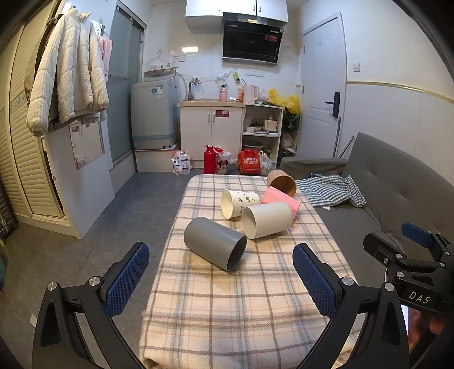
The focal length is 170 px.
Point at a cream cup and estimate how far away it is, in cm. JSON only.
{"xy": [268, 220], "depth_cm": 34.6}
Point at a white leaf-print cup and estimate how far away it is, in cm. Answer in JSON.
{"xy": [238, 203], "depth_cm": 40.7}
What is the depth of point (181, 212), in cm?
44.9
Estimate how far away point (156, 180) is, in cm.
178.7
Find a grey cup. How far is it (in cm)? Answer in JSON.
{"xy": [214, 246], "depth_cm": 27.9}
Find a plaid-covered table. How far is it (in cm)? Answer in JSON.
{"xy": [227, 306], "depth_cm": 23.3}
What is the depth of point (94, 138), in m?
1.07
